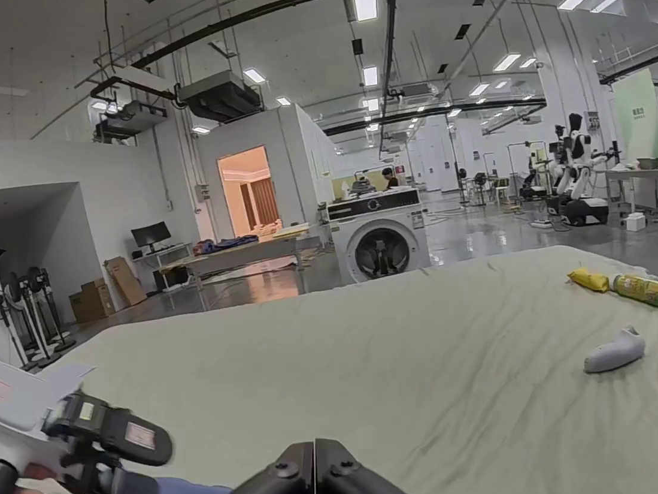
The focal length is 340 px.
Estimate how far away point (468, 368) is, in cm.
52.0
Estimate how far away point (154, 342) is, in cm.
105.1
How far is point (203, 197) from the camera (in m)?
6.89
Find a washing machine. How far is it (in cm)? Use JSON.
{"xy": [377, 229], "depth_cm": 208.7}
